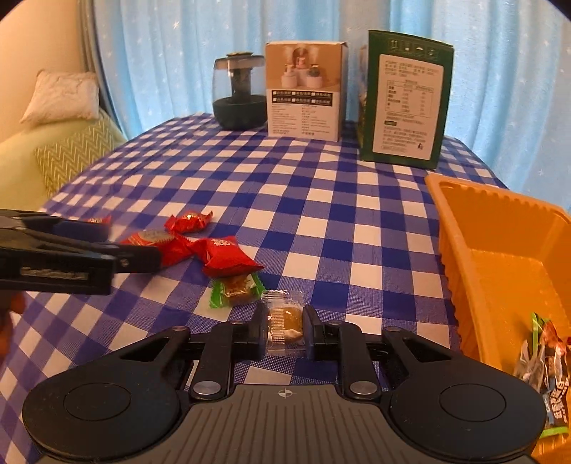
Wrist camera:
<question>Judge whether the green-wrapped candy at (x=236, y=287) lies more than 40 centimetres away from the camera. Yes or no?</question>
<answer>no</answer>
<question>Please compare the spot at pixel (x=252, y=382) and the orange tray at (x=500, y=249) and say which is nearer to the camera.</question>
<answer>the spot at pixel (x=252, y=382)</answer>
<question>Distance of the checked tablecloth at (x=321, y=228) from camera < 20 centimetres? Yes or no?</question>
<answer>no</answer>
